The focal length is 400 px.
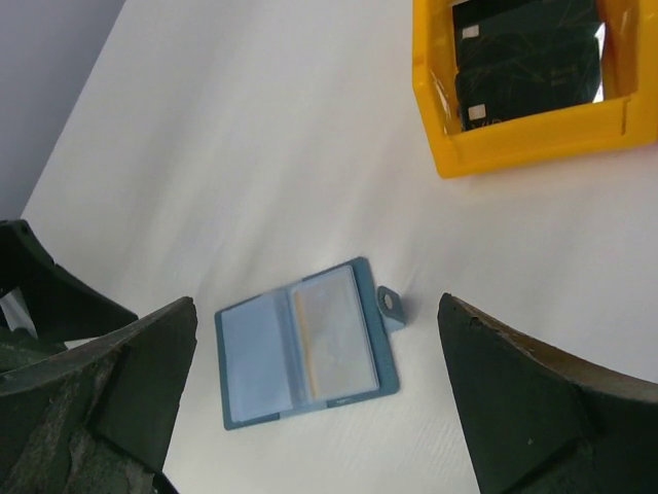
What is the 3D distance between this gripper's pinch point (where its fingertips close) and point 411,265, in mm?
161

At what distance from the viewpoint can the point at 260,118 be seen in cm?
40.8

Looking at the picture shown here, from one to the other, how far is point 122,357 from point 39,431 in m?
0.028

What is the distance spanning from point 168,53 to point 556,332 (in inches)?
21.30

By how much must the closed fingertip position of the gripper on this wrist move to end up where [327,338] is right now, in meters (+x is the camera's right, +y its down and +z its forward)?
(0.003, 0.047, 0.161)

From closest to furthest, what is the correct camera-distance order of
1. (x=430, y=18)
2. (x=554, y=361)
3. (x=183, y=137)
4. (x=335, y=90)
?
(x=554, y=361)
(x=430, y=18)
(x=335, y=90)
(x=183, y=137)

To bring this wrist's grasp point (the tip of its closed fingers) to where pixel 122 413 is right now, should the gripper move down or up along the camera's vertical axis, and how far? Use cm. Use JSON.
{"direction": "down", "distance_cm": 1.8}

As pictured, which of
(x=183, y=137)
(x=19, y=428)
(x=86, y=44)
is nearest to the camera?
(x=19, y=428)

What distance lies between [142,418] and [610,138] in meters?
0.261

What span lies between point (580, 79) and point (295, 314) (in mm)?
255

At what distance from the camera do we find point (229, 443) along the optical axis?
338mm

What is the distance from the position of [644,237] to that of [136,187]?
0.495 meters

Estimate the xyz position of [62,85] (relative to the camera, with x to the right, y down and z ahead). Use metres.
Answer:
(-0.435, -0.268, 0.649)

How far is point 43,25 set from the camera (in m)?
0.604

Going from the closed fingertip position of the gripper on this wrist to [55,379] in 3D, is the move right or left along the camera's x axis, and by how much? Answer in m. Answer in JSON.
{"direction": "left", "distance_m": 0.048}

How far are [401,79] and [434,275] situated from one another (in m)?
0.169

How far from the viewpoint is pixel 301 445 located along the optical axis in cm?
30.6

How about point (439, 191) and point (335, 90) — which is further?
point (335, 90)

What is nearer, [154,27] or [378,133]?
[378,133]

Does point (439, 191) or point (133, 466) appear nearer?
point (133, 466)

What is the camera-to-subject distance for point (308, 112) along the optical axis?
0.378 meters

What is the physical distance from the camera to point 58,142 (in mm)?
617

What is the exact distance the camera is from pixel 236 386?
33.7cm

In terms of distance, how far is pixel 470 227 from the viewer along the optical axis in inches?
11.06

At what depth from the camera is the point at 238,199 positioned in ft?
1.307

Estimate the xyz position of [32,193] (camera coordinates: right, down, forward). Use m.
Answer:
(-0.464, -0.088, 0.623)

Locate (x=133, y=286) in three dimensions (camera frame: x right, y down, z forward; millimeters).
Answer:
(-219, 40, 448)
